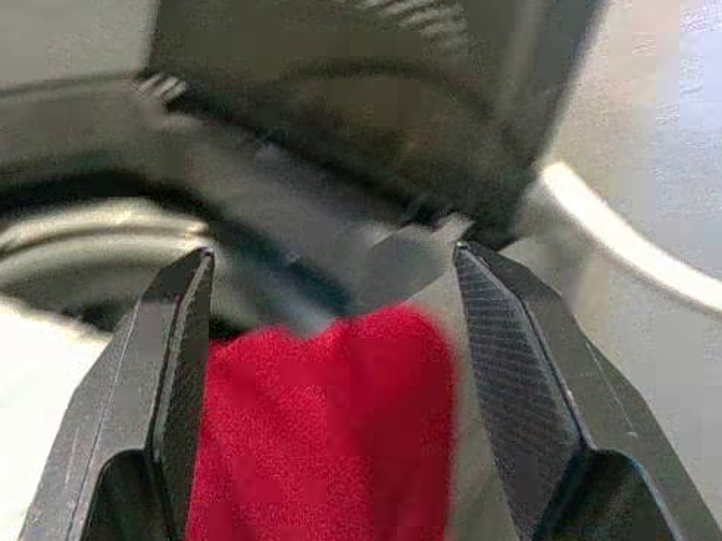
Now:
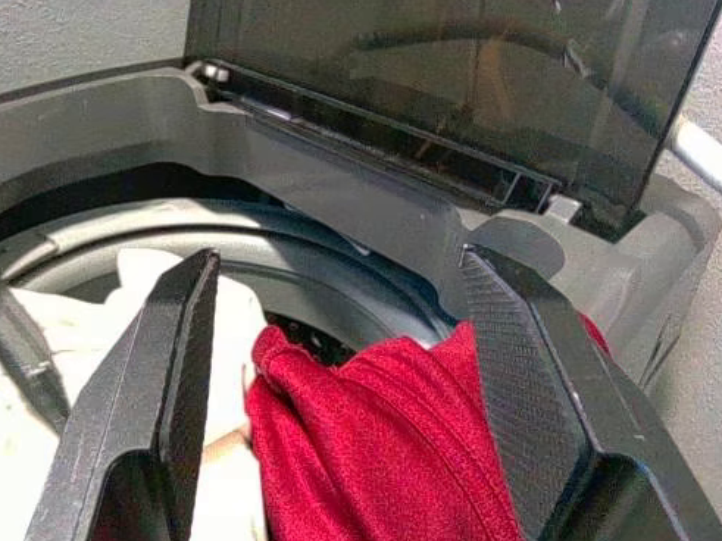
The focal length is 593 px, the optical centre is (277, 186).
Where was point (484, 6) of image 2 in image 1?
[402, 49]
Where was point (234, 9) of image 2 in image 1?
[192, 31]
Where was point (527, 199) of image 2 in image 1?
[428, 216]
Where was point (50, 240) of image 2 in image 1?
[7, 232]
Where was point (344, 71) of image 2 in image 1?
[287, 94]
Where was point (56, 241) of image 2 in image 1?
[13, 234]
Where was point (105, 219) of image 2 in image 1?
[60, 216]
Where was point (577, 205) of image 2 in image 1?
[467, 224]
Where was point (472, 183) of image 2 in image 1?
[386, 200]
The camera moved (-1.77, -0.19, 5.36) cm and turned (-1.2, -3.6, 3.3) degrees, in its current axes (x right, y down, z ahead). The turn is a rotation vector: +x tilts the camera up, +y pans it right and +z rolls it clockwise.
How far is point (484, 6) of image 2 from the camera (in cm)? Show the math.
In image 1: (402, 49)
Lens distortion: small
Without the rotation = (402, 49) rotated by (1.2, 3.6, -3.3) degrees = (434, 25)
Parallax in x = 434 - 484 = -50 px
Pixels from centre = 434 - 277 = 157 px
Depth = (focal length × move right - pixels from centre × move ahead) / parallax = (593 × (-1.77) - 157 × 5.36) / (-50) = (-1049.61 - 841.52) / (-50) = -1891.13 / (-50) = 37.8 cm
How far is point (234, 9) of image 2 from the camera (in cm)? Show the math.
In image 1: (192, 31)
Lens distortion: small
Without the rotation = (192, 31) rotated by (1.2, 3.6, -3.3) degrees = (220, 23)
Parallax in x = 220 - 234 = -14 px
Pixels from centre = 220 - 277 = -57 px
Depth = (focal length × move right - pixels from centre × move ahead) / parallax = (593 × (-1.77) - (-57) × 5.36) / (-14) = (-1049.61 - (-305.52)) / (-14) = -744.09 / (-14) = 53.1 cm
